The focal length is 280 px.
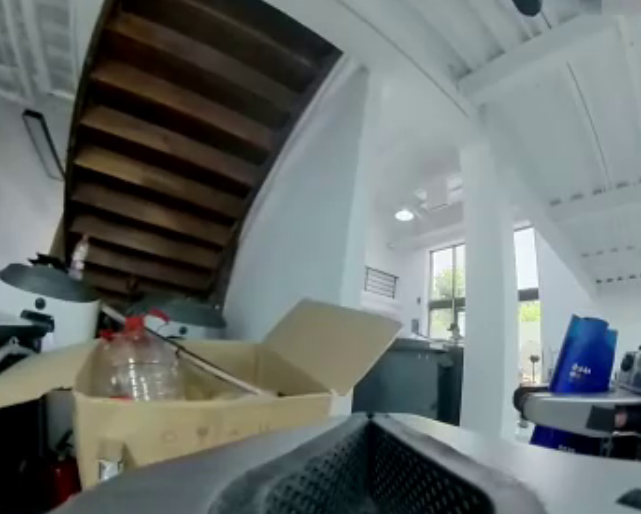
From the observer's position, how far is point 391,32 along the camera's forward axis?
1.20 meters

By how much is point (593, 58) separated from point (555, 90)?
33.8cm

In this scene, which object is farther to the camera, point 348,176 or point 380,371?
point 348,176

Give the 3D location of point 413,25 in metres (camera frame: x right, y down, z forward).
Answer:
(0.465, -1.295, 1.266)

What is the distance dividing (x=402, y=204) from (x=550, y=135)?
1977 mm

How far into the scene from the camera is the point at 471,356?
4.304ft

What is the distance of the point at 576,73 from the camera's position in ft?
3.88

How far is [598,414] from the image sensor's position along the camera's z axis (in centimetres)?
13.1

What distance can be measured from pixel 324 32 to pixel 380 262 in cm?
341.9

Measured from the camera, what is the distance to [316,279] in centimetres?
118.5

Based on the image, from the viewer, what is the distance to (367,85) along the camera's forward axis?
1341mm

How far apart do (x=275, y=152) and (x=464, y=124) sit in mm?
1214

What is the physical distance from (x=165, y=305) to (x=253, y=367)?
65.1 cm

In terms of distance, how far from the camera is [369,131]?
4.123ft

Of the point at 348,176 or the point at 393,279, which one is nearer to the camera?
the point at 348,176

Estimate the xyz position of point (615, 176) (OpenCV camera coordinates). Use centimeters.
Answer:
(275.4, -84.0, 178.0)

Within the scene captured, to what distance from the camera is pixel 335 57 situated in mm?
1433

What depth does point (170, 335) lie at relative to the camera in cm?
132.4

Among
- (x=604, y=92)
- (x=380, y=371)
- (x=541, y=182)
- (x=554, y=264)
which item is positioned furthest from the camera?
(x=554, y=264)

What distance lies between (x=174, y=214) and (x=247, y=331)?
1017 millimetres

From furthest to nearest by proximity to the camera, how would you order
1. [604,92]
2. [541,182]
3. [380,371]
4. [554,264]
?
[554,264]
[541,182]
[604,92]
[380,371]

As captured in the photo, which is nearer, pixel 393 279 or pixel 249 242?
pixel 249 242

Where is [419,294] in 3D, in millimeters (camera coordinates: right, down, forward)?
(1606, 607, 4362)
